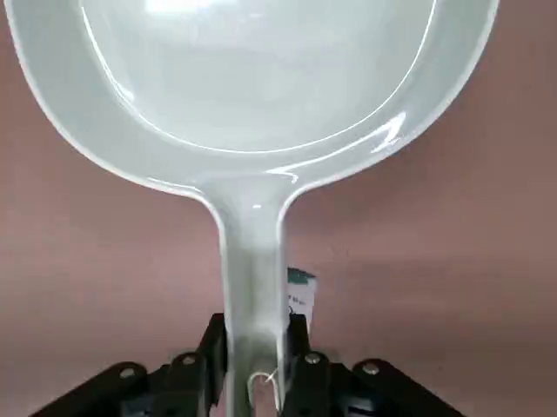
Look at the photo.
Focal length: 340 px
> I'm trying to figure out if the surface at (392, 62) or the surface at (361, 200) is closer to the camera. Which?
surface at (392, 62)
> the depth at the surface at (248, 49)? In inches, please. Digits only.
7.6
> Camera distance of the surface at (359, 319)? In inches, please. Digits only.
12.5
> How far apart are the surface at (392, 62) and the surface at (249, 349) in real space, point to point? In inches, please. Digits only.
6.3
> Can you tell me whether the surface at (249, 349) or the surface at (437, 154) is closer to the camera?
surface at (249, 349)
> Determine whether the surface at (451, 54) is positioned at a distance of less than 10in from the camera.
yep
